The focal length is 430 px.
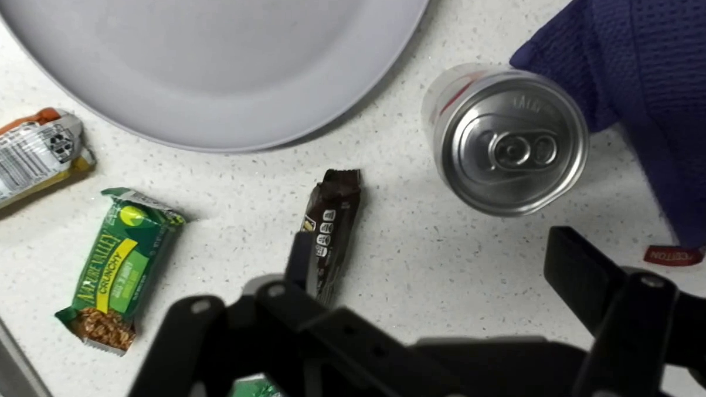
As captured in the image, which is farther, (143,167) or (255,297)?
(143,167)

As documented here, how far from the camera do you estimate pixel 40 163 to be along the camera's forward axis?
266mm

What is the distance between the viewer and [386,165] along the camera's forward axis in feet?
0.899

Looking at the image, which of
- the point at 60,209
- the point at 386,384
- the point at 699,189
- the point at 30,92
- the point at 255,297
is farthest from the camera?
the point at 60,209

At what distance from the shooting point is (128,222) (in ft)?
0.902

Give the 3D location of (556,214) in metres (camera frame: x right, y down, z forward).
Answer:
(0.130, 0.011, 0.276)

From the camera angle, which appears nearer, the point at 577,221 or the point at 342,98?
the point at 342,98

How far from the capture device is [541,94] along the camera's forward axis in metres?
0.154

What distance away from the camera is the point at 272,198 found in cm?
28.7

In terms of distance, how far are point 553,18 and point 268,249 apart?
0.224 m

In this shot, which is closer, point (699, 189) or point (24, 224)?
point (699, 189)

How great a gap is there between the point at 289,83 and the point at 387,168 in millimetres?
80

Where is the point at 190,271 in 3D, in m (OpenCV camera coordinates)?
(-0.117, 0.053, 0.309)

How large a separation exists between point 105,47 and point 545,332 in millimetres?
343

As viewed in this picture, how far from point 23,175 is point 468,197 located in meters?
0.271

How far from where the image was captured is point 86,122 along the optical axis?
0.279 metres

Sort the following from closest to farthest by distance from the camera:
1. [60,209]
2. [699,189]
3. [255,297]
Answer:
[255,297], [699,189], [60,209]

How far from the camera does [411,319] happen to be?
0.310 metres

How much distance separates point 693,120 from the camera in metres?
0.218

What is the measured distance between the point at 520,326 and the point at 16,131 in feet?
1.148

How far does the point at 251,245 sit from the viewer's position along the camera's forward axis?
299 millimetres

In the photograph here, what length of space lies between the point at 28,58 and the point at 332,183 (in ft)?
0.627

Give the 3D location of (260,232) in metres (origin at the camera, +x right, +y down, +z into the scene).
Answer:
(-0.064, 0.023, 0.296)
